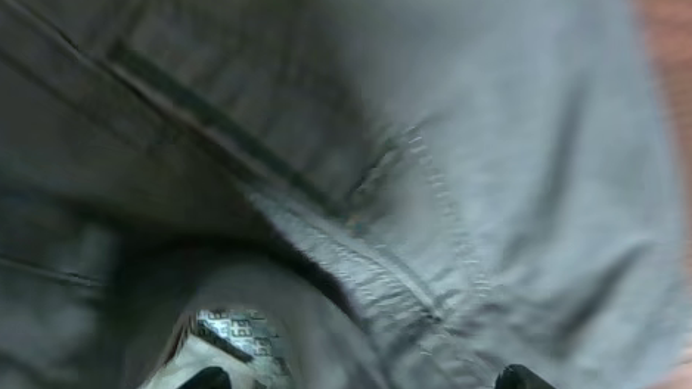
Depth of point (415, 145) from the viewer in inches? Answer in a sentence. The camera is separated from point (415, 145) by 7.4in.
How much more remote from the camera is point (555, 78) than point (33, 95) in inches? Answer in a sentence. In this image, point (555, 78) is behind point (33, 95) by roughly 2.5in.
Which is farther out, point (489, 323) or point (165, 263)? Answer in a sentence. Measured from the camera, the farther of point (489, 323) and point (165, 263) is point (489, 323).
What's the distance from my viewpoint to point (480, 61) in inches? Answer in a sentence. From where the picture was taken, point (480, 61) is about 7.6in away.
